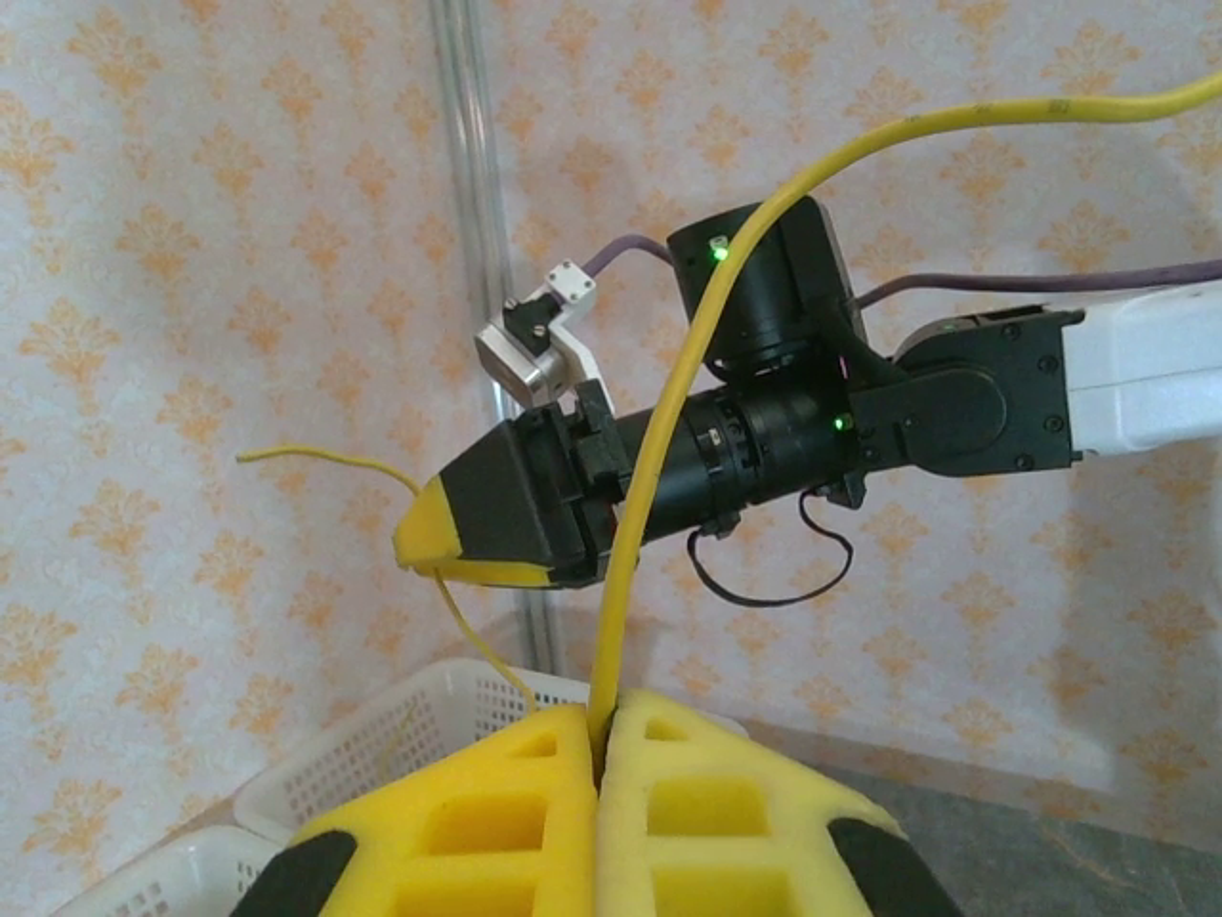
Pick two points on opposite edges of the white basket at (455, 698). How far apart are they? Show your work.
True size ≈ 25.8 cm
Opposite edges: (236, 820), (500, 677)
Size in the image = √((500 - 236)² + (820 - 677)²) = 300 px
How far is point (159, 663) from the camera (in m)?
0.542
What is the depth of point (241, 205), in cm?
58.5
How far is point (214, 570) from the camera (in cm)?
57.7
